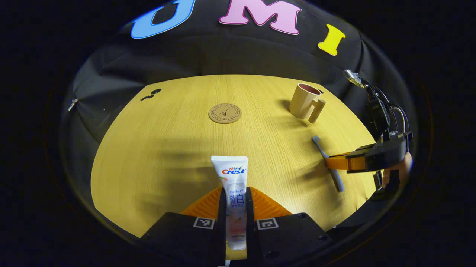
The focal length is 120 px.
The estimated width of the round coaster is 4 inches.
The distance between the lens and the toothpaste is 5 inches.
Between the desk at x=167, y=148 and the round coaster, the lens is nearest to the desk.
